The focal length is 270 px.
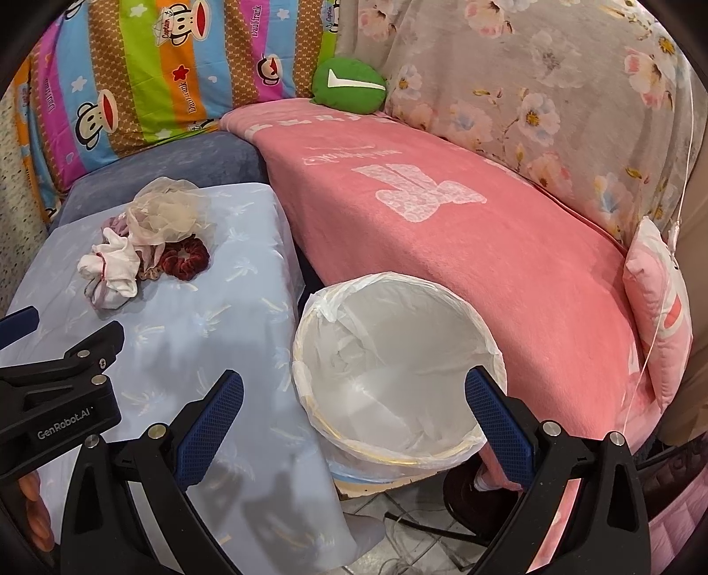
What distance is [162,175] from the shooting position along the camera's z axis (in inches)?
23.26

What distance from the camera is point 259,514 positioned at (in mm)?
171

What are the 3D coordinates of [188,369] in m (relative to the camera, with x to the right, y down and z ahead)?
(-0.181, 0.078, 0.251)

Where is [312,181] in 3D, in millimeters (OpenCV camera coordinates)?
(-90, -240, 527)

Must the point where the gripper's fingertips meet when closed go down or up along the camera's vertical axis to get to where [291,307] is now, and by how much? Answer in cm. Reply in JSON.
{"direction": "up", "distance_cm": 2.4}

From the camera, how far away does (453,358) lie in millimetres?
382

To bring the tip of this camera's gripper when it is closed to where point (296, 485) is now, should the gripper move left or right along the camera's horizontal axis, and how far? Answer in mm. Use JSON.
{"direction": "left", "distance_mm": 54}

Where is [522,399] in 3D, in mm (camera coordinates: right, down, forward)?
(228, 139, 307)

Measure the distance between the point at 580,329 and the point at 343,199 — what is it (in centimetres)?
46.5

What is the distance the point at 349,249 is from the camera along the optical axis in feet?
1.66

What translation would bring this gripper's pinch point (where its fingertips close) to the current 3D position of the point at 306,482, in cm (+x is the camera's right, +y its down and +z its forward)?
(-4.5, 12.8, 7.2)

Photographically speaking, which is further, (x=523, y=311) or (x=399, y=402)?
(x=399, y=402)

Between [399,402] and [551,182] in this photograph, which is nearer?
[399,402]

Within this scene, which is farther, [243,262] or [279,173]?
[279,173]

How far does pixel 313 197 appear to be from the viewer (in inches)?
21.43

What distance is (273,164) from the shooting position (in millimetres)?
658

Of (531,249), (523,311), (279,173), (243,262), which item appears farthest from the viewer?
(279,173)

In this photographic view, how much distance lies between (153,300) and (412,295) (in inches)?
14.44

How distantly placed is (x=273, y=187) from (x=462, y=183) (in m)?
0.51

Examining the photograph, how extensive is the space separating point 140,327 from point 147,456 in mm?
306

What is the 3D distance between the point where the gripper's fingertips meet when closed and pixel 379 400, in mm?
390

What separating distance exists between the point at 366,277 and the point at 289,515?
0.952 ft

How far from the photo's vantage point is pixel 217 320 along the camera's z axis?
0.983 feet

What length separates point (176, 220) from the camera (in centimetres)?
30.0

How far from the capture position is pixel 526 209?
0.56 meters

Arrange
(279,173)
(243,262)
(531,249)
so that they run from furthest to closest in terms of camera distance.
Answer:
(279,173)
(531,249)
(243,262)

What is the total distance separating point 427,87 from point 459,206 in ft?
2.43
